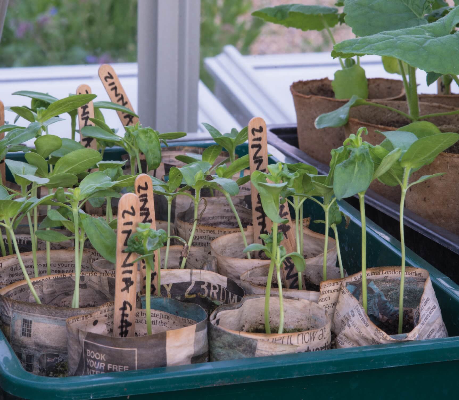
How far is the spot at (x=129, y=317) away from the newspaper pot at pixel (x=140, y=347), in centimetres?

~3.7 centimetres

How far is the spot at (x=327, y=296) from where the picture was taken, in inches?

~18.4 inches

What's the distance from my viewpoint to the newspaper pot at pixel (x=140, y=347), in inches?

~15.8 inches

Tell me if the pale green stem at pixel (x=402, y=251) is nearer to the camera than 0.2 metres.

nope

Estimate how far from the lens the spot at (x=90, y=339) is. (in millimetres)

~404 millimetres

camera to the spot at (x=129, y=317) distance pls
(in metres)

~0.436 metres

